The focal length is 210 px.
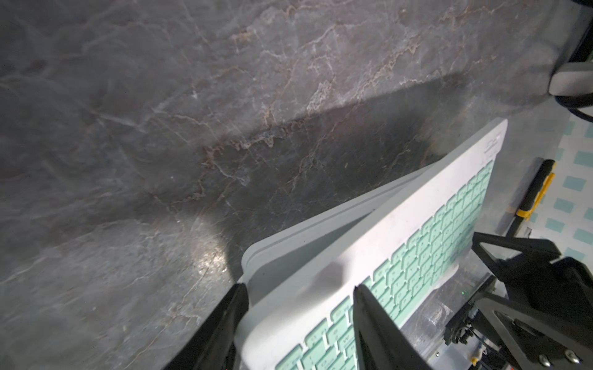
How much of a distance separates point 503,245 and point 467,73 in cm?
19.6

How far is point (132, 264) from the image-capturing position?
0.100 metres

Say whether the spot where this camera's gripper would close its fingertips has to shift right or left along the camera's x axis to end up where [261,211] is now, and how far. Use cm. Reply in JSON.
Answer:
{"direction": "left", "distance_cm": 2.3}

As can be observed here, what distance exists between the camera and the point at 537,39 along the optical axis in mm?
249

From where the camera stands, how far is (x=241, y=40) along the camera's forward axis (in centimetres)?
9.5

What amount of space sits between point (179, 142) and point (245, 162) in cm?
3.2

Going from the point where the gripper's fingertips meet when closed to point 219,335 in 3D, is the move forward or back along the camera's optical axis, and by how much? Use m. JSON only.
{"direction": "back", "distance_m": 0.026}

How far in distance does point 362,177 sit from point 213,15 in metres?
0.133

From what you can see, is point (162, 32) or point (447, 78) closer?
point (162, 32)

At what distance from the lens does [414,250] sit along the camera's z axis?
0.152 metres

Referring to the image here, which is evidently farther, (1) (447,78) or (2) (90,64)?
(1) (447,78)

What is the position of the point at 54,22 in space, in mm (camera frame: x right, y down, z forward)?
(-79, -47, 66)

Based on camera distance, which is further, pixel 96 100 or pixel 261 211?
pixel 261 211

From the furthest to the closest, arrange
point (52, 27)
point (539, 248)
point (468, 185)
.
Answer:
point (539, 248) > point (468, 185) > point (52, 27)

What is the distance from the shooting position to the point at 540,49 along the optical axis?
0.859ft

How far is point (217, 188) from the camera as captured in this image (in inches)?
4.32

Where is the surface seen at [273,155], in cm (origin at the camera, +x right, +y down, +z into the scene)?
(-1.5, -1.3, 12.0)

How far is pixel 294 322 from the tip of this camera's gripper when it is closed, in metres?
0.009

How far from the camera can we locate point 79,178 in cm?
8.1

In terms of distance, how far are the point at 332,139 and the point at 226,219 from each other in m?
0.081

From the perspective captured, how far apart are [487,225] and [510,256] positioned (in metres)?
0.139

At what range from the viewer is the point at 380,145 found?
0.164m

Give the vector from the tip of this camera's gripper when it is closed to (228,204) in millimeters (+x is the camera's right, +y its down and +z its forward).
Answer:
(-39, -38, 20)

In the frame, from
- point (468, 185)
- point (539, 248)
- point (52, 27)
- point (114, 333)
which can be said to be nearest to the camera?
point (52, 27)

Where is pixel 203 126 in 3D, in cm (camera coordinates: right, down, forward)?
(-4.5, -2.4, 9.7)

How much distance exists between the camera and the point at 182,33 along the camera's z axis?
0.083 metres

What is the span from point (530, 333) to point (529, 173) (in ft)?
1.206
